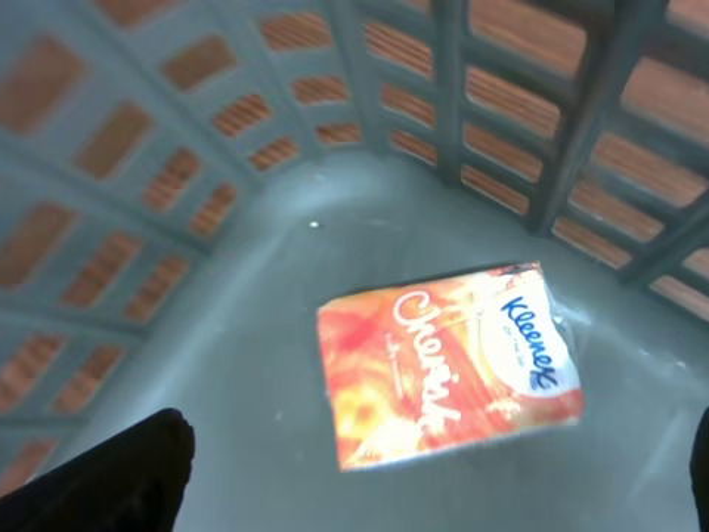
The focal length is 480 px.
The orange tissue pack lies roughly 5 cm from the fingertips.
